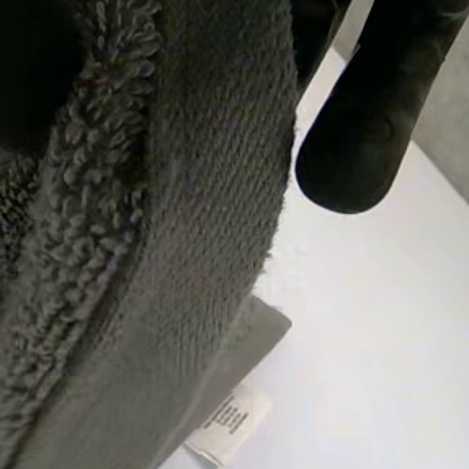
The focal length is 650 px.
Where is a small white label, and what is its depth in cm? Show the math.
Location: (231, 430)
Edges: (214, 412), (246, 442)
Apparent span = √((246 - 214)² + (442 - 412)²) = 44 px
Actual span ≈ 1.8 cm
Depth = focal length × actual span / apparent span = 650 × 1.8 / 44 = 26.6 cm
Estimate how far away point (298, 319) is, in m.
0.34
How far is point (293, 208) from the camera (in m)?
0.40
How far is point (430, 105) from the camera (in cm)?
61.9
